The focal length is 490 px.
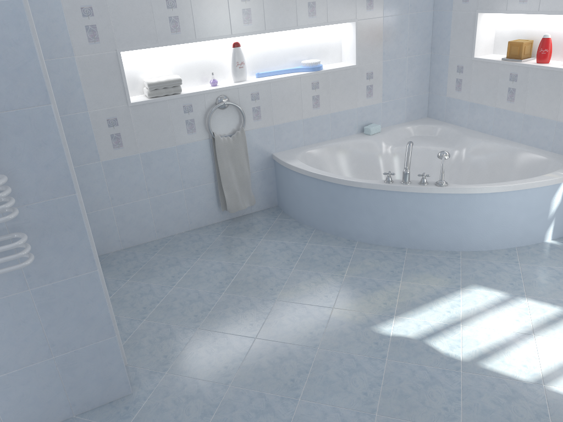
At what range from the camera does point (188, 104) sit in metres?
3.33

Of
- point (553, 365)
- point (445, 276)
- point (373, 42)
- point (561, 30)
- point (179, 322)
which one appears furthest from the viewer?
point (373, 42)

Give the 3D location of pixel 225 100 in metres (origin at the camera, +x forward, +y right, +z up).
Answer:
(3.42, -0.40, 0.78)

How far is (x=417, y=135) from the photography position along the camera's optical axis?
4.17 meters

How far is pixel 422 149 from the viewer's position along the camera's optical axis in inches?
154

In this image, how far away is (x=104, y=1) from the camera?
289 centimetres

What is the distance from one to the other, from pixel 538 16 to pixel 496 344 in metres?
2.37

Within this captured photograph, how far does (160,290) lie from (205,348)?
65 cm

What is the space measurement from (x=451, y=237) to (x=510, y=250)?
0.38m

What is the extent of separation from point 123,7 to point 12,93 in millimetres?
1591

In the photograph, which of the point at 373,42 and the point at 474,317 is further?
the point at 373,42

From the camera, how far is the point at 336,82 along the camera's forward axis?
12.5 feet

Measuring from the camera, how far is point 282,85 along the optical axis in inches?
142

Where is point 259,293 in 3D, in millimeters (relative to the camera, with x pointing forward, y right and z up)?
(2868, -131, -487)

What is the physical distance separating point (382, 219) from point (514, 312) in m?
0.97

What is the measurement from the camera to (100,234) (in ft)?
11.1

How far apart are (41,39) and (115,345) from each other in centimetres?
185

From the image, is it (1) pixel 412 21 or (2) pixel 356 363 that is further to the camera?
(1) pixel 412 21

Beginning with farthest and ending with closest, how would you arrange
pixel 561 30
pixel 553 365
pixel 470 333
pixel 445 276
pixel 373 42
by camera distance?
pixel 373 42
pixel 561 30
pixel 445 276
pixel 470 333
pixel 553 365

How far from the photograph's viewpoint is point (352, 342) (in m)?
2.43

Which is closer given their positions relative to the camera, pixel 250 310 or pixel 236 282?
pixel 250 310

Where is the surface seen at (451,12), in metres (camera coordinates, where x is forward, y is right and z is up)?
(3.81, 1.33, 1.55)

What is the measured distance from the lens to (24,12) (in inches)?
60.4
